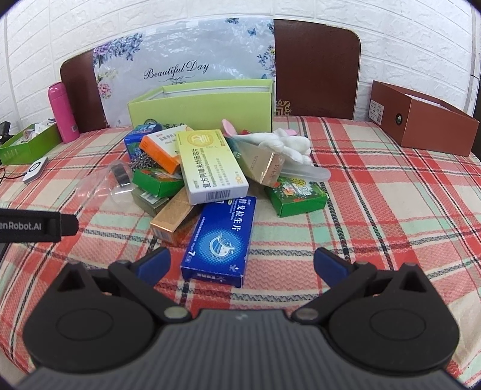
### Drag the brown box at (420, 121) horizontally toward the nearest side edge of the frame. Which of its sides is at the front, right or left?
right

### Suppose the orange box at (159, 145) gets flicked horizontally so it crosses the whole picture before leaving. Does it go left or right?
right

